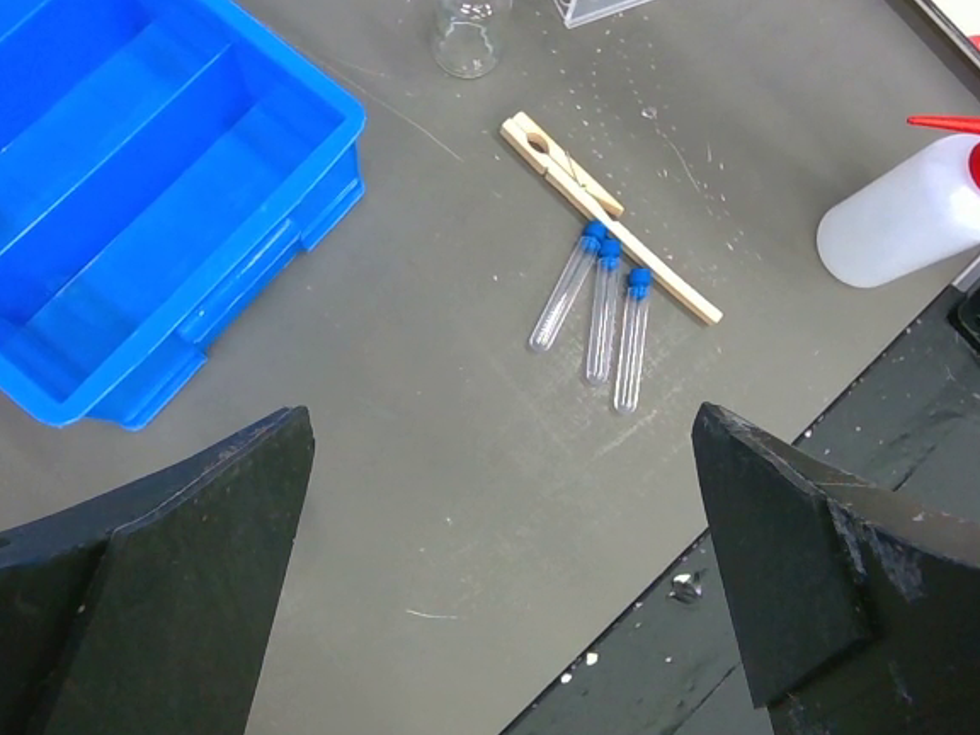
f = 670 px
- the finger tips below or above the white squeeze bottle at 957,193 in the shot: below
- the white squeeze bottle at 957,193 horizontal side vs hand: right
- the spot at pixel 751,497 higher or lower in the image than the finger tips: lower
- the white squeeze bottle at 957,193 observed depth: 33.1cm
